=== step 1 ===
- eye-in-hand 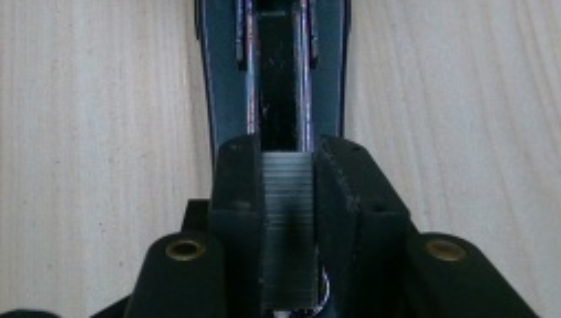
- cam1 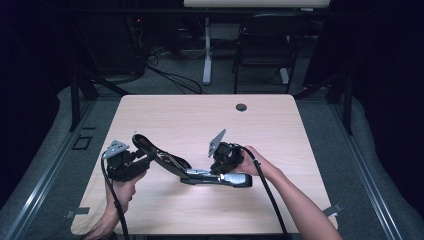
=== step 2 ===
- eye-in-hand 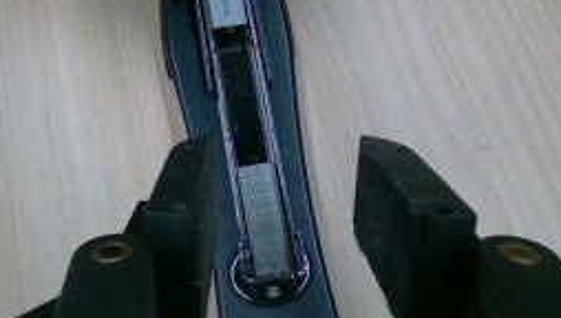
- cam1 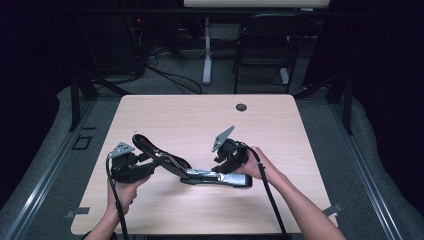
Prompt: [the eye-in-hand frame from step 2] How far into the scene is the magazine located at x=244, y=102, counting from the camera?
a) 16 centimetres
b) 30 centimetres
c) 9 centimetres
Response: a) 16 centimetres

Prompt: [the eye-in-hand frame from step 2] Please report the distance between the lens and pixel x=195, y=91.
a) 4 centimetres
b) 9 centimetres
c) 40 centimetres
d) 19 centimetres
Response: d) 19 centimetres

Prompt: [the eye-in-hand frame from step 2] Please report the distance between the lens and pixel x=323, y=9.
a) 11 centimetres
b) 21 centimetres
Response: b) 21 centimetres

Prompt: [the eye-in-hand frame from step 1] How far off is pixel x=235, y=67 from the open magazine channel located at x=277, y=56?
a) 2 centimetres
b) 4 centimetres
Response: a) 2 centimetres

